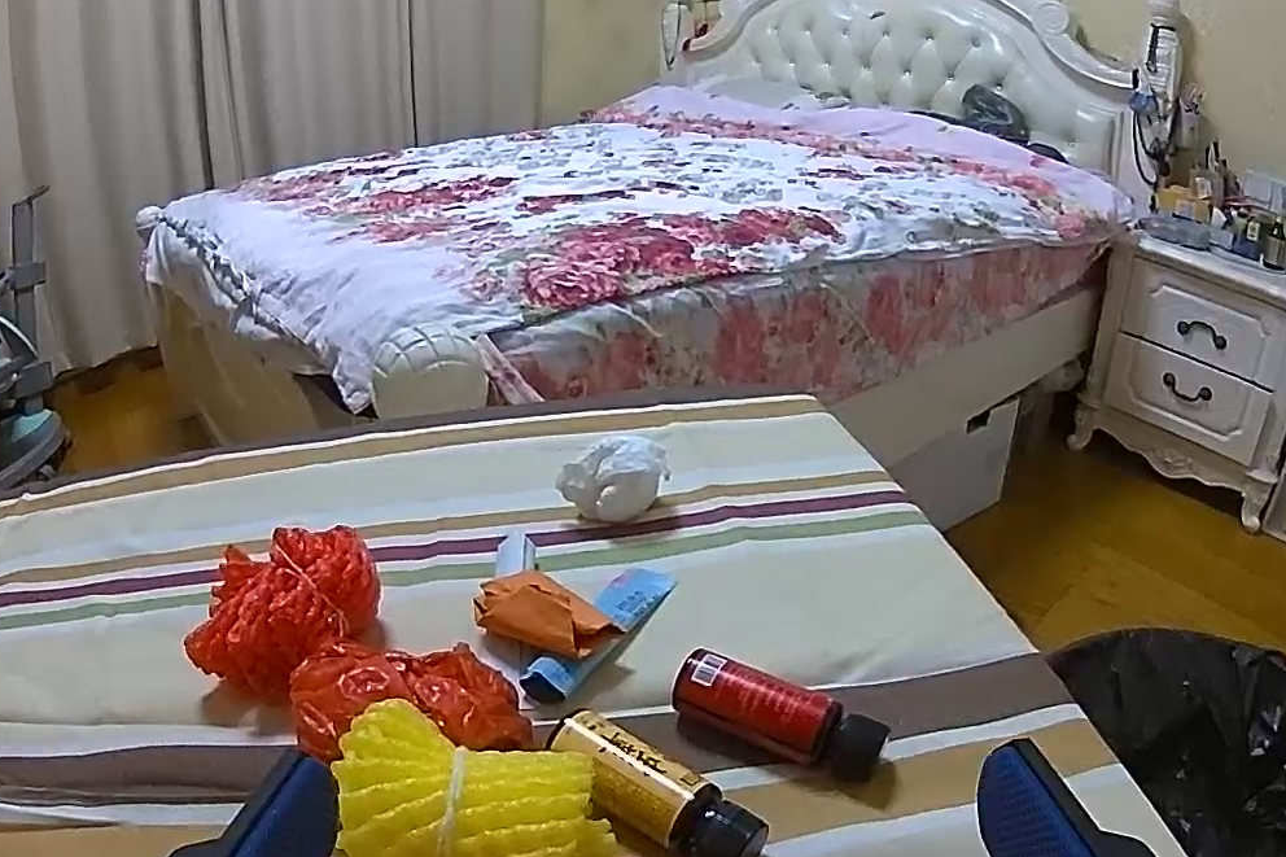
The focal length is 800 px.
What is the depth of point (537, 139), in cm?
195.0
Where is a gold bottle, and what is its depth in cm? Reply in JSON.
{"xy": [659, 790], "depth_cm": 21.8}
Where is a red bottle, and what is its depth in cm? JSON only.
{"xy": [775, 705], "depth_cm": 24.5}
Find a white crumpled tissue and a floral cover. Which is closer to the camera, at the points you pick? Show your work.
White crumpled tissue: at (613, 479), depth ≈ 35.5 cm
Floral cover: at (646, 226), depth ≈ 86.6 cm
Comparison: 35.5 < 86.6
Closer to the camera: white crumpled tissue
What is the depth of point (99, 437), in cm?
197.5
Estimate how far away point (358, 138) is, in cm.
253.8
